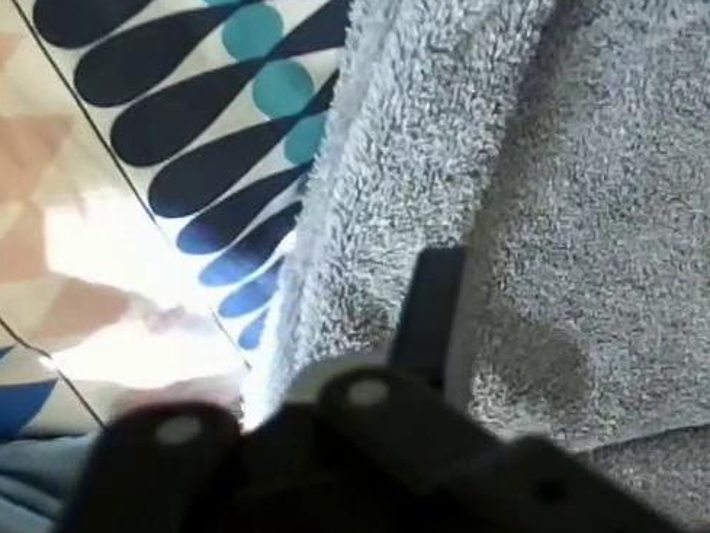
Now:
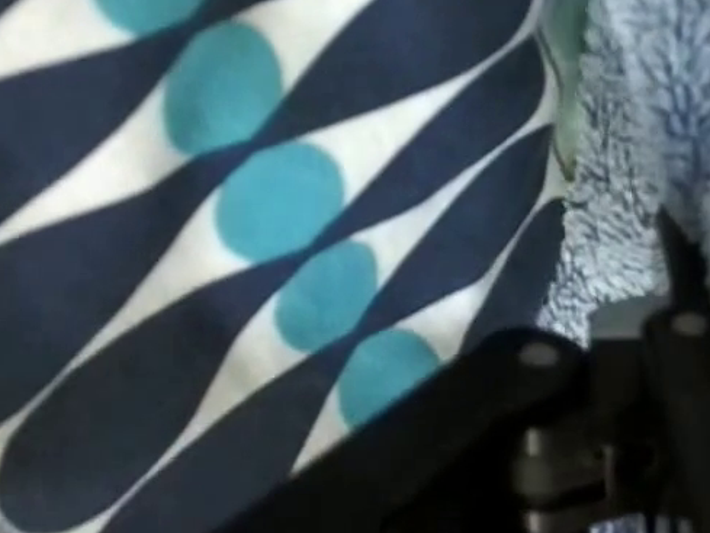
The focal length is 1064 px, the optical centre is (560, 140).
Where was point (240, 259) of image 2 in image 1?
[204, 2]
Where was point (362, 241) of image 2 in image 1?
[275, 9]
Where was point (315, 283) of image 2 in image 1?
[247, 25]
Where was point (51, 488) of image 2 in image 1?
[104, 87]
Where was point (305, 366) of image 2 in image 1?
[240, 67]
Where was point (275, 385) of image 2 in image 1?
[222, 72]
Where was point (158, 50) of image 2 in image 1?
out of view
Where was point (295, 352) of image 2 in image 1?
[234, 58]
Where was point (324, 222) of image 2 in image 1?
out of view
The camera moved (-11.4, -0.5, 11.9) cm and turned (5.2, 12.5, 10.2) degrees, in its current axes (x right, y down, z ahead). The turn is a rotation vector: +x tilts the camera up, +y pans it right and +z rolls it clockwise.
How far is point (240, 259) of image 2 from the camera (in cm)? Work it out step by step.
In image 1: (204, 2)
Lens distortion: small
Corrected for the turn = (204, 2) rotated by (-5.2, -12.5, -10.2) degrees = (-88, 183)
Shift in x = -88 - 240 = -328 px
Pixels from centre = -88 - 560 = -648 px
Depth = (focal length · move right - pixels from centre · move ahead) / shift = (1064 · (-11.4) - (-648) · 11.9) / (-328) = (-12129.6 - (-7711.2)) / (-328) = -4418.4 / (-328) = 13.5 cm
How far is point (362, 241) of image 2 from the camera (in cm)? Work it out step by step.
In image 1: (275, 9)
Lens distortion: small
Corrected for the turn = (275, 9) rotated by (-5.2, -12.5, -10.2) degrees = (-3, 177)
Shift in x = -3 - 362 = -365 px
Pixels from centre = -3 - 560 = -563 px
Depth = (focal length · move right - pixels from centre · move ahead) / shift = (1064 · (-11.4) - (-563) · 11.9) / (-365) = (-12129.6 - (-6699.7)) / (-365) = -5429.9 / (-365) = 14.9 cm
